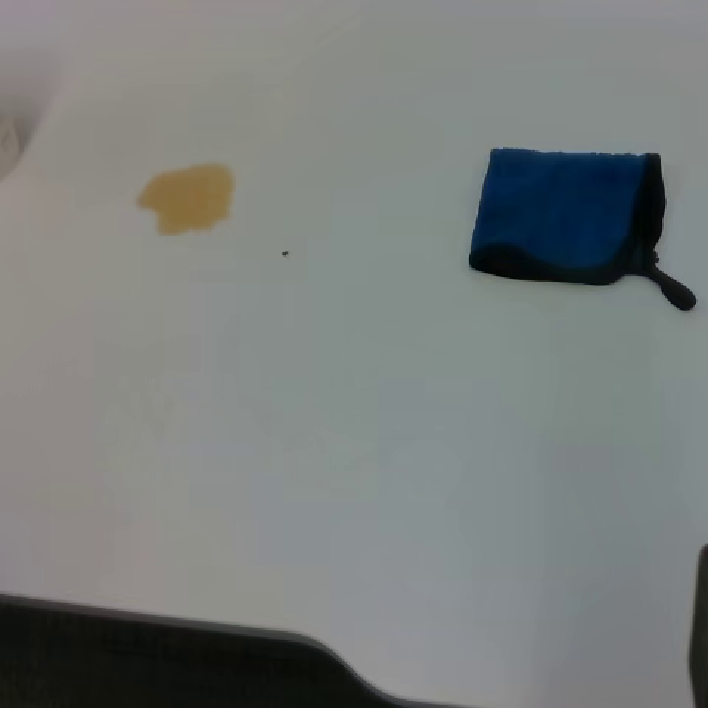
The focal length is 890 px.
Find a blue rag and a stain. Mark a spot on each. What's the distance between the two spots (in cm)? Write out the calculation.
Blue rag: pixel (565, 217), depth: about 60.6 cm
Stain: pixel (188, 198), depth: about 62.2 cm
Gap in the image plane: about 25.9 cm
Depth gap = 62.2 - 60.6 = 1.6 cm
Total distance = sqrt(gap in the image plane^2 + depth gap^2) = sqrt(25.9^2 + 1.6^2) = 25.9 cm
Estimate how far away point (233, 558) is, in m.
0.488
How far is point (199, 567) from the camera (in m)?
0.485
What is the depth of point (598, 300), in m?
0.579
